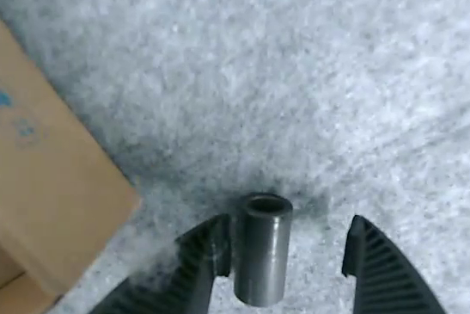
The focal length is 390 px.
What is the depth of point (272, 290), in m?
0.129
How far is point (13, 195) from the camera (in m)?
0.093
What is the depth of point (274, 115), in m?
0.129
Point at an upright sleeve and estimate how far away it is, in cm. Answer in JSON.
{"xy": [263, 249], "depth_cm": 12.2}
